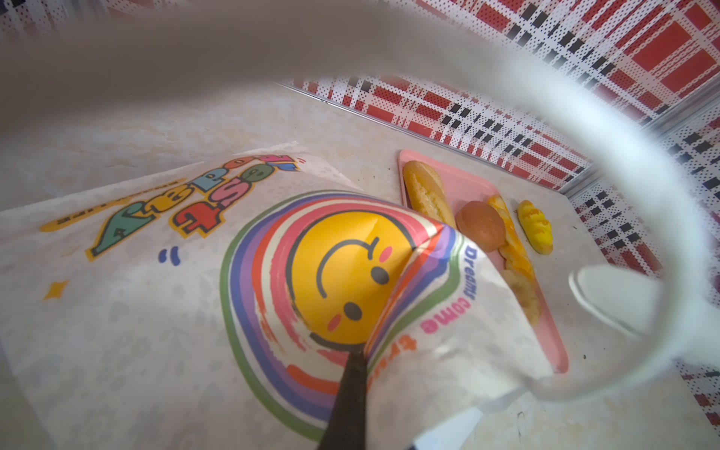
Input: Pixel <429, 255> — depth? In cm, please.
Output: around 11.0cm
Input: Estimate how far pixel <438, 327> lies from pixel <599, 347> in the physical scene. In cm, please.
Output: around 58.6cm
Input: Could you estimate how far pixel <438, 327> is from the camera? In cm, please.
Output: around 7.8cm
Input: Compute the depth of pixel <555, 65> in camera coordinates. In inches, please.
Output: around 21.1in
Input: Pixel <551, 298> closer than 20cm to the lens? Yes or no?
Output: no
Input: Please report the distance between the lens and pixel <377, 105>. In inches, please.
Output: around 23.6in
